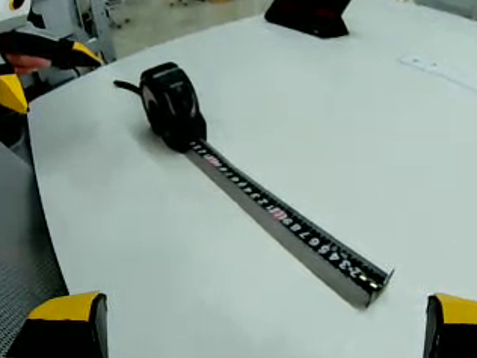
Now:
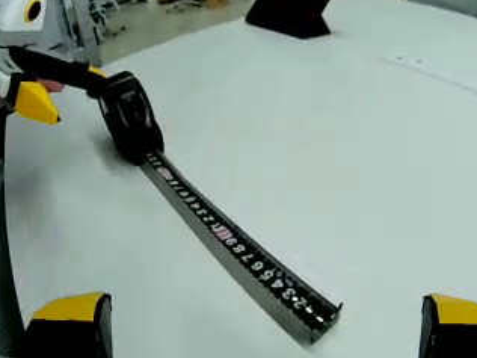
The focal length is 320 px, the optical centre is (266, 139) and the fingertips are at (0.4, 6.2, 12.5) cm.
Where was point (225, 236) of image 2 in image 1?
[281, 216]
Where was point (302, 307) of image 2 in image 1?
[357, 275]
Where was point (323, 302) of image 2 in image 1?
[375, 270]
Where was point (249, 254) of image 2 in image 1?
[306, 232]
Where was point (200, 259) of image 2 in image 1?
[256, 237]
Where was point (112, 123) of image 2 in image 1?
[156, 112]
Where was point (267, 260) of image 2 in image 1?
[323, 237]
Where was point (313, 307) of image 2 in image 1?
[367, 275]
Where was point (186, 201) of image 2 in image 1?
[238, 186]
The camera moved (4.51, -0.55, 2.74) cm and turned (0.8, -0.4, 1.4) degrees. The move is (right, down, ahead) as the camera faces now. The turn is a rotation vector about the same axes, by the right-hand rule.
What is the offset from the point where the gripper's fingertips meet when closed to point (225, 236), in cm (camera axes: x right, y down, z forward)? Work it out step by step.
Same point in image 1: (281, 216)
Lens distortion: small
With the camera's turn undone = (281, 216) rotated by (-0.8, 0.4, -1.4) degrees = (285, 220)
Parallax in x = 285 - 225 = 60 px
Pixels from centre = 285 - 266 = 19 px
Depth = (focal length · move right - pixels from centre · move ahead) / parallax = (320 · 4.51 - 19 · 2.74) / 60 = (1443.2 - 52.06) / 60 = 1391.14 / 60 = 23.2 cm
Right of the camera ≈ -3.1 cm
Down from the camera ≈ 7.3 cm
From the fingertips = (right, down, depth) - fingertips = (-3.1, 7.3, 23.2) - (0.4, 6.2, 12.5) = (-3.5, 1.1, 10.7) cm
Would the fingertips close on that exact spot? no
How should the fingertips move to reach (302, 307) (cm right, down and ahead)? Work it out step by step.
Same point in image 1: (357, 275)
Lens distortion: too large to triangulate
Estimated depth ≈ 17.1 cm
Right of the camera ≈ 2.2 cm
Down from the camera ≈ 10.0 cm
From the fingertips = (right, down, depth) - fingertips = (2.2, 10.0, 17.1) - (0.4, 6.2, 12.5) = (1.8, 3.8, 4.6) cm
Would the fingertips close on that exact spot? no
